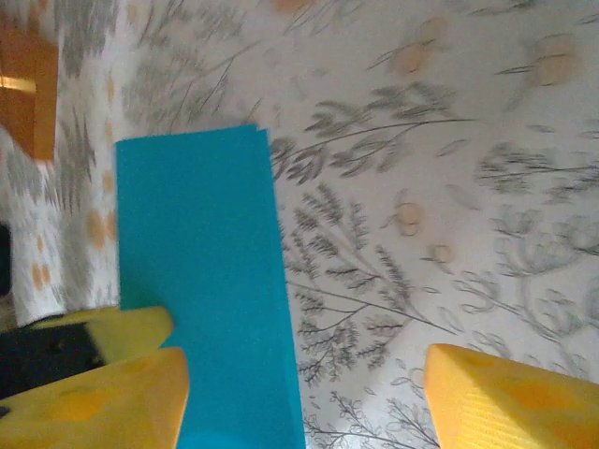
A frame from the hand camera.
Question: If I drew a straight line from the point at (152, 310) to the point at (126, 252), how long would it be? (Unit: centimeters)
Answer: About 3.9 centimeters.

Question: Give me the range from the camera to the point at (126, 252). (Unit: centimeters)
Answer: About 20.6 centimeters.

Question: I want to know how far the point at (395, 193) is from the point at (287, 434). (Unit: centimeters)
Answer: About 13.4 centimeters.

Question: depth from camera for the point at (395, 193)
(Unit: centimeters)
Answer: About 15.1 centimeters.

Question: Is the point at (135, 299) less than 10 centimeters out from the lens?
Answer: No.

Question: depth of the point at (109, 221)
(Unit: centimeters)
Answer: About 32.2 centimeters.

